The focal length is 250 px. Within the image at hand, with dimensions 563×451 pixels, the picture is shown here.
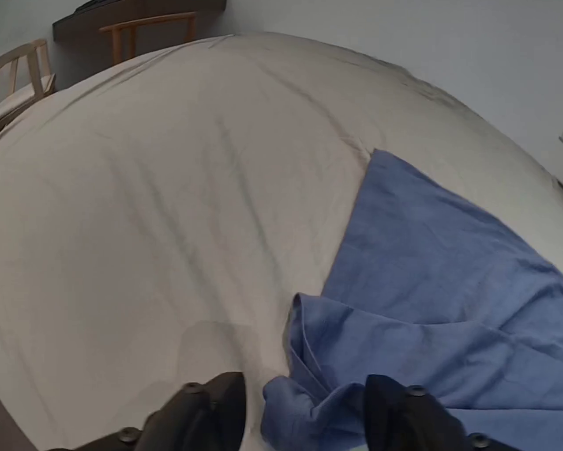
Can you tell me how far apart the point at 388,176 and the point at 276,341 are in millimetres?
239

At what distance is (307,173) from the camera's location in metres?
0.266

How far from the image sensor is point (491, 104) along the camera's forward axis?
86.7 cm

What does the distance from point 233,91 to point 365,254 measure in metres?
0.358

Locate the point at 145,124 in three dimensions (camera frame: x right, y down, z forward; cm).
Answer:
(-18.3, -14.0, 29.7)

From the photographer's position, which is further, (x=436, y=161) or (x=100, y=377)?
(x=436, y=161)

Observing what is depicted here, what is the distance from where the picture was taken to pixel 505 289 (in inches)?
7.35

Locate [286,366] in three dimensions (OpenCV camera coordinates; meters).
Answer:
(0.002, 0.087, 0.138)

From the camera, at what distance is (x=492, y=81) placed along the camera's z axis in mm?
797

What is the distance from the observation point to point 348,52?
3.209 ft

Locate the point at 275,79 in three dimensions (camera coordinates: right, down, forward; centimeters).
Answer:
(-1.8, -30.4, 47.4)

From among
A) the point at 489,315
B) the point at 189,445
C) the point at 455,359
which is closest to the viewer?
the point at 189,445

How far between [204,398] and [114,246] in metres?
0.159

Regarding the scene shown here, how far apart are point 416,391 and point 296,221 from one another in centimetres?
16.7

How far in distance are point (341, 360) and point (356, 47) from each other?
1.369 m

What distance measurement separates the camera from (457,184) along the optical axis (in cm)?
33.4

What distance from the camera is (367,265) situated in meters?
0.197

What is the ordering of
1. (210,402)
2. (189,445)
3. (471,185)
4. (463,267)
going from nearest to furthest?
(189,445), (210,402), (463,267), (471,185)

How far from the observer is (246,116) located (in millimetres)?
335

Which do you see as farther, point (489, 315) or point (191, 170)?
point (191, 170)

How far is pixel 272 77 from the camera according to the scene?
1.579ft

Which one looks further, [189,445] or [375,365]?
[375,365]
